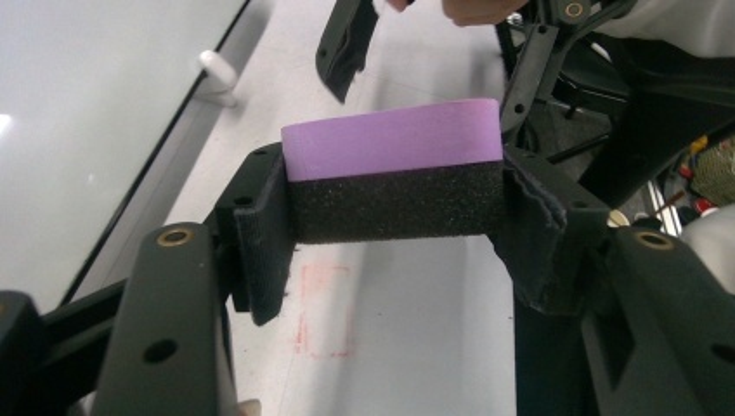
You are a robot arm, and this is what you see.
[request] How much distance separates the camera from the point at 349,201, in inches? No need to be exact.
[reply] 4
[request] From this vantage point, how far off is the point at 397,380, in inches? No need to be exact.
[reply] 7
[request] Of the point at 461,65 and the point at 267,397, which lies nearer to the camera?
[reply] point at 267,397
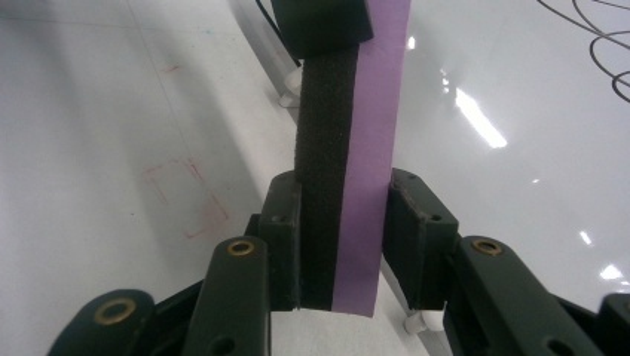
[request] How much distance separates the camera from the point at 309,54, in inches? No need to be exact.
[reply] 4
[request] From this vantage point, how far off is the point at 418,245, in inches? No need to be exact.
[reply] 3
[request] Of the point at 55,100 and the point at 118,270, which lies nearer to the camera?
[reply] point at 118,270
